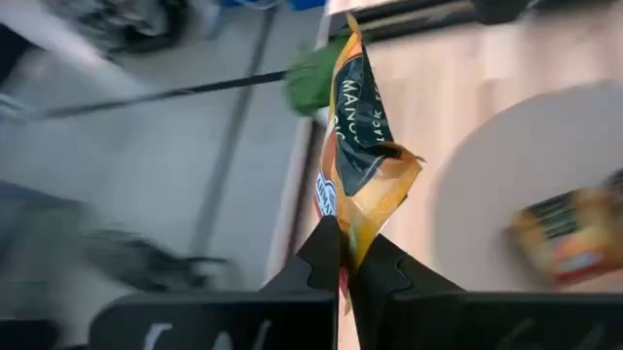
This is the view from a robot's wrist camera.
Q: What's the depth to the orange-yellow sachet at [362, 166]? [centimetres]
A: 8.6 centimetres.
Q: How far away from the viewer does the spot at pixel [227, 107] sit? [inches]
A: 79.3 inches.
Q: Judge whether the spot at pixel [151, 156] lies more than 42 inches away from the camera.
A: Yep.
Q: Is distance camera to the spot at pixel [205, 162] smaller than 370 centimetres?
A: Yep.
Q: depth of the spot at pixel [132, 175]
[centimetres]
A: 214.2 centimetres.
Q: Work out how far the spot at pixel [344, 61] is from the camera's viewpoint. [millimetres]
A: 108 millimetres.
